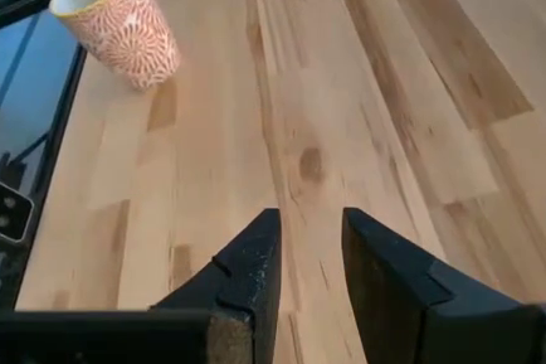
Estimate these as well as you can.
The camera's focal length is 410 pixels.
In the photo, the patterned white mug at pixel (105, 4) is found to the left of the gripper.
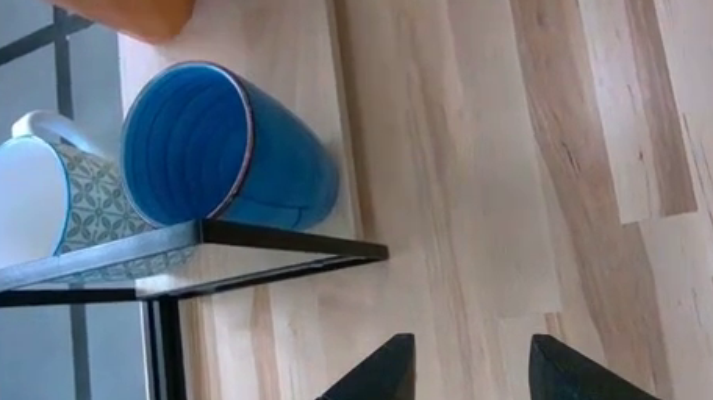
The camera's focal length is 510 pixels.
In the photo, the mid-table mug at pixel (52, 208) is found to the left of the gripper.
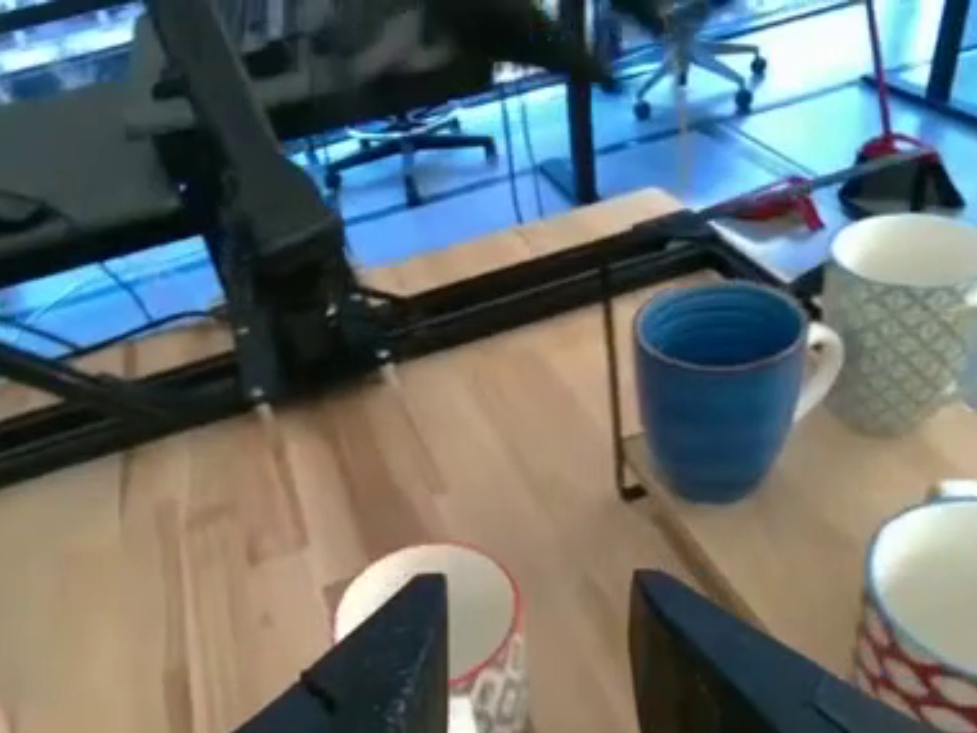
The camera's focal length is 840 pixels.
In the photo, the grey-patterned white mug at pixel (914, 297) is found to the right of the gripper.
